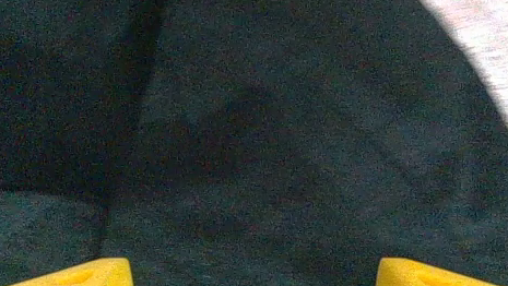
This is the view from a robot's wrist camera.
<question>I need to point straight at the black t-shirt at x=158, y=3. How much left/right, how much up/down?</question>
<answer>30 millimeters to the left; 48 millimeters up.</answer>
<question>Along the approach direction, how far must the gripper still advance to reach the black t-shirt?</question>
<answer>66 millimeters.</answer>
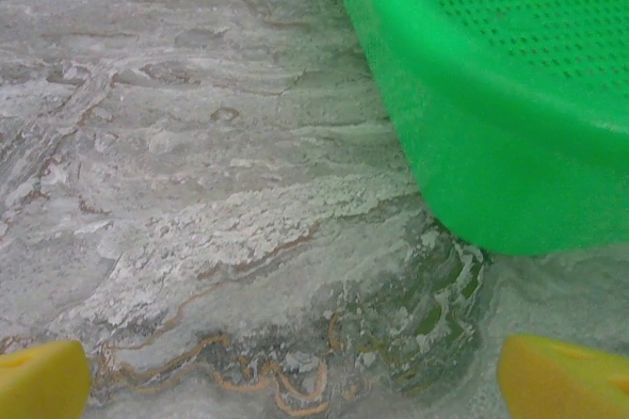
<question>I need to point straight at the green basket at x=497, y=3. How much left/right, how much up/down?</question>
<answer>138 millimeters to the right; 74 millimeters up.</answer>
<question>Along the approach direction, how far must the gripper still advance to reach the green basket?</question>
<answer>234 millimeters.</answer>
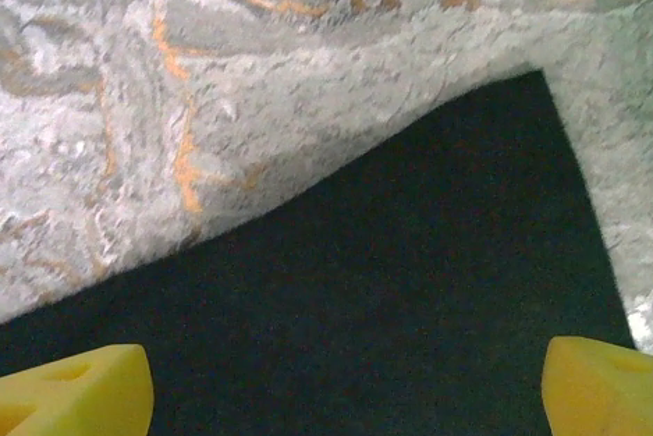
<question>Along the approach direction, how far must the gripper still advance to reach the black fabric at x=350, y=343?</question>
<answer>35 millimeters.</answer>
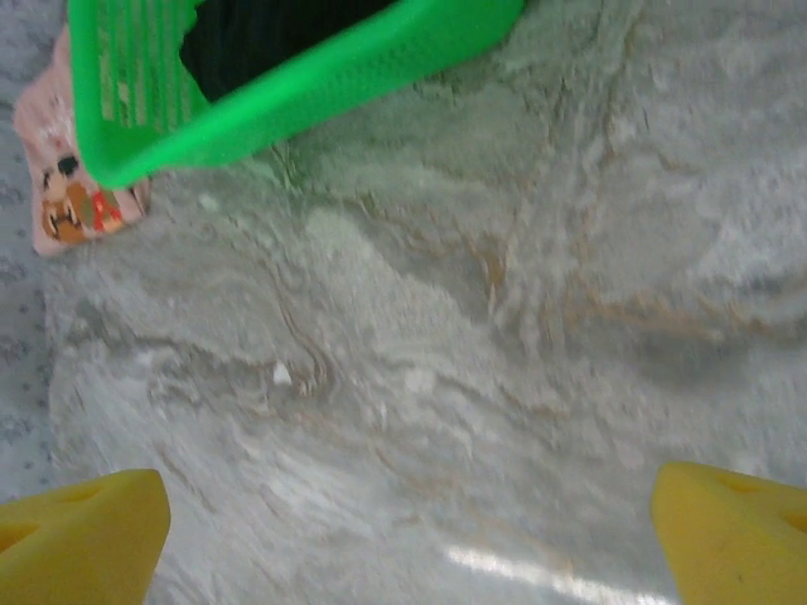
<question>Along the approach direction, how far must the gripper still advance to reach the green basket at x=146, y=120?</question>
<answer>366 millimeters.</answer>
